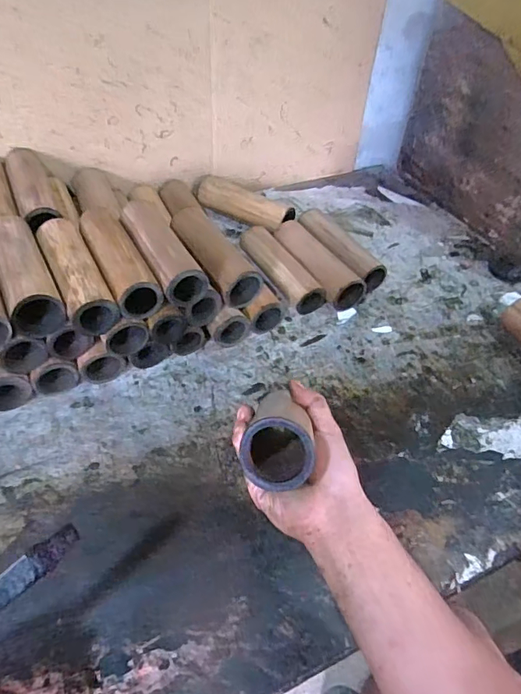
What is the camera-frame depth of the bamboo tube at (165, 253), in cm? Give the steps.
Edge pixels: (131, 200), (195, 302)
Actual span across the view ≈ 15.3 cm
Span in the image = √((195 − 131)² + (302 − 200)²) = 120 px
Focal length ≈ 480 px
Depth = focal length × actual span / span in the image = 480 × 15.3 / 120 = 61.2 cm
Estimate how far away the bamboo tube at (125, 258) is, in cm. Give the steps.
Edge pixels: (90, 210), (149, 316)
Actual span across the view ≈ 15.1 cm
Span in the image = √((149 − 90)² + (316 − 210)²) = 121 px
Depth = focal length × actual span / span in the image = 480 × 15.1 / 121 = 59.9 cm
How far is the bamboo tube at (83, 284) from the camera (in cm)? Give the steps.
Edge pixels: (46, 221), (105, 334)
Actual span across the view ≈ 15.3 cm
Span in the image = √((105 − 46)² + (334 − 221)²) = 127 px
Depth = focal length × actual span / span in the image = 480 × 15.3 / 127 = 57.8 cm
